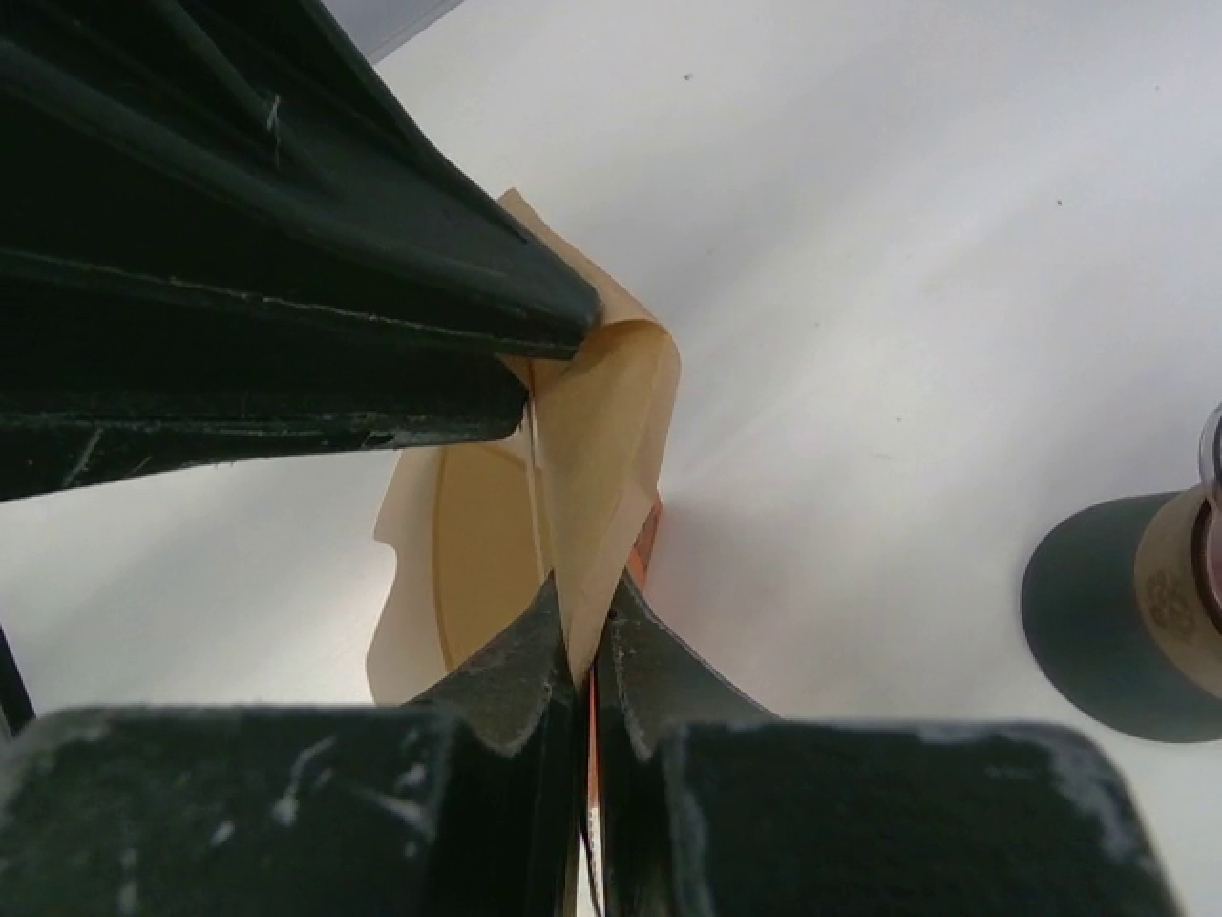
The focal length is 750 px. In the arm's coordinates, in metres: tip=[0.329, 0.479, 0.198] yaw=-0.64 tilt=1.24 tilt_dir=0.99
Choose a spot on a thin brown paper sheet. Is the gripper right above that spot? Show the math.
Thin brown paper sheet: pixel (600, 405)
Where the gripper would land: (592, 566)
Error right in the image ≈ 0.010 m
Error up in the image ≈ 0.010 m
Image right, in the arm's axes = (cos(yaw), sin(yaw)) = (cos(-0.64), sin(-0.64)) = (0.802, -0.597)
Image up, in the arm's axes = (-sin(yaw), cos(yaw)) = (0.597, 0.802)
Move = error right * image right + error up * image up = 0.010 * (0.802, -0.597) + 0.010 * (0.597, 0.802) = (0.014, 0.002) m
Target = tip + move = (0.329, 0.479) + (0.014, 0.002) = (0.343, 0.481) m
Distance to move = sqrt(0.014^2 + 0.002^2) = 0.014 m
Lined up (within 0.02 m)? 0.014 < 0.02, so yes
